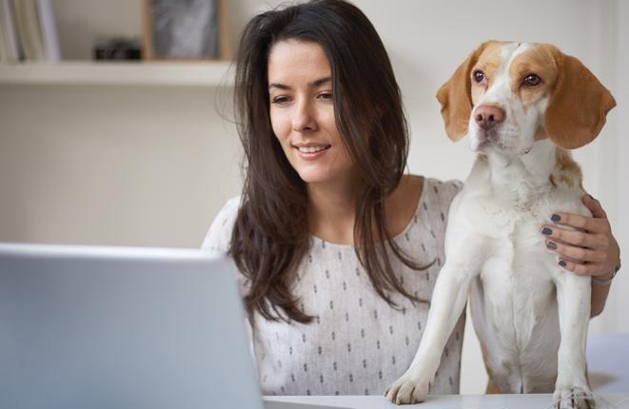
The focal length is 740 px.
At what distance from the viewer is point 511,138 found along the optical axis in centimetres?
114

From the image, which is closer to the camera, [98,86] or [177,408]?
[177,408]

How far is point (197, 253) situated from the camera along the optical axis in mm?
681

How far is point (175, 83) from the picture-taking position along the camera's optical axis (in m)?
2.71

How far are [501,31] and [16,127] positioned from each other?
1947mm

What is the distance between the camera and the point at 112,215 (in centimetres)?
295

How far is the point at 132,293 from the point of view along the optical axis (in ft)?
2.34

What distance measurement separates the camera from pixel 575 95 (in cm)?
116

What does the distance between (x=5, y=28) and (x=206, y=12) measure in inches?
28.2

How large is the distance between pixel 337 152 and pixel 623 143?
1.67 m

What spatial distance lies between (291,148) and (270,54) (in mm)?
201

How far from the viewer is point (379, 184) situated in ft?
5.05

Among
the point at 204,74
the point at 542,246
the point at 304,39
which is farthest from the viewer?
the point at 204,74

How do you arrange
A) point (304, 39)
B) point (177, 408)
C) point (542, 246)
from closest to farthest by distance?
point (177, 408) < point (542, 246) < point (304, 39)

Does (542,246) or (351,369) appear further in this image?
(351,369)

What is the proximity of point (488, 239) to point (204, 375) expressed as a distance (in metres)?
0.65

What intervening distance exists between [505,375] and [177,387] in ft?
2.66

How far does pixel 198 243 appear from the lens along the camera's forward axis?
2.99 metres

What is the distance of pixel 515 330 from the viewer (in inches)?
51.3

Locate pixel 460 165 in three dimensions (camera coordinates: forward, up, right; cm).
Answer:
(297, 16, 59)

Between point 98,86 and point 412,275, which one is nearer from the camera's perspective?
point 412,275

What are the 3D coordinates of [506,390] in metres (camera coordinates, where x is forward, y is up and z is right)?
(1.42, -0.36, 0.37)

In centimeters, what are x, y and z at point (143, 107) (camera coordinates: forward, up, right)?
(292, 38, -68)
